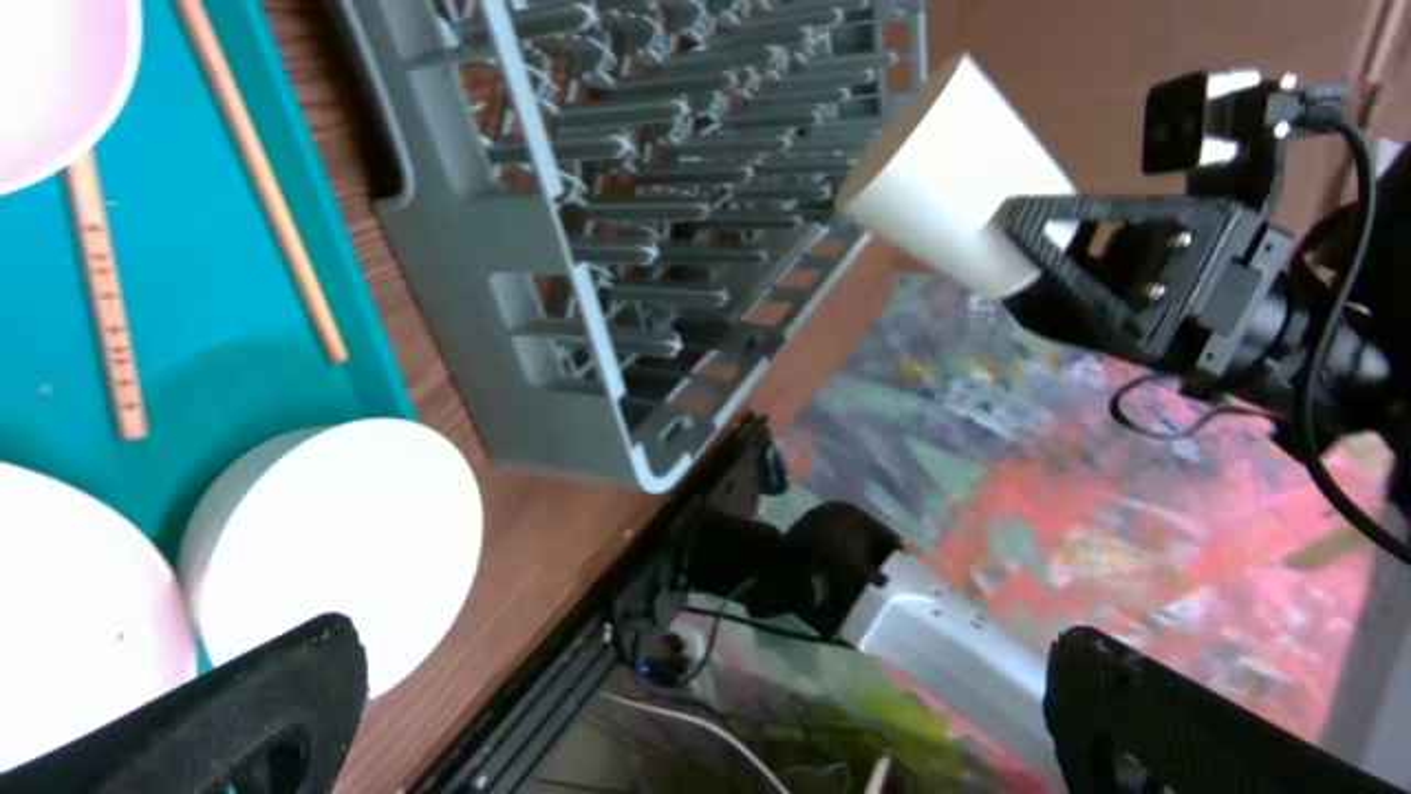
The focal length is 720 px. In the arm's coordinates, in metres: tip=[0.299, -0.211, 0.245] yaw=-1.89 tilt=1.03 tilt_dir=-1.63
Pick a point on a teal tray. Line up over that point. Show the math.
Teal tray: pixel (243, 384)
Where the gripper would land: (26, 398)
Offset right in the image ≈ 0.064 m
Offset up in the image ≈ -0.007 m
Image right, in the arm's axes = (cos(yaw), sin(yaw)) = (cos(-1.89), sin(-1.89)) = (-0.314, -0.949)
Image up, in the arm's axes = (-sin(yaw), cos(yaw)) = (0.949, -0.314)
Move = offset right × image right + offset up × image up = 0.064 × (-0.314, -0.949) + (-0.007) × (0.949, -0.314) = (-0.027, -0.059) m
Goal = tip + move = (0.299, -0.211) + (-0.027, -0.059) = (0.272, -0.270) m
Distance to move = √((-0.027)² + (-0.059)²) = 0.065 m
Already lined up (within 0.02 m)? 0.065 ≥ 0.02, so no
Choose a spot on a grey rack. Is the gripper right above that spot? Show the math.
Grey rack: pixel (589, 340)
Where the gripper would land: (26, 398)
Offset right in the image ≈ 0.160 m
Offset up in the image ≈ 0.007 m
Image right, in the arm's axes = (cos(yaw), sin(yaw)) = (cos(-1.89), sin(-1.89)) = (-0.314, -0.949)
Image up, in the arm's axes = (-sin(yaw), cos(yaw)) = (0.949, -0.314)
Move = offset right × image right + offset up × image up = 0.160 × (-0.314, -0.949) + 0.007 × (0.949, -0.314) = (-0.044, -0.154) m
Goal = tip + move = (0.299, -0.211) + (-0.044, -0.154) = (0.255, -0.365) m
Distance to move = √((-0.044)² + (-0.154)²) = 0.160 m
Lined up (within 0.02 m)? 0.160 ≥ 0.02, so no
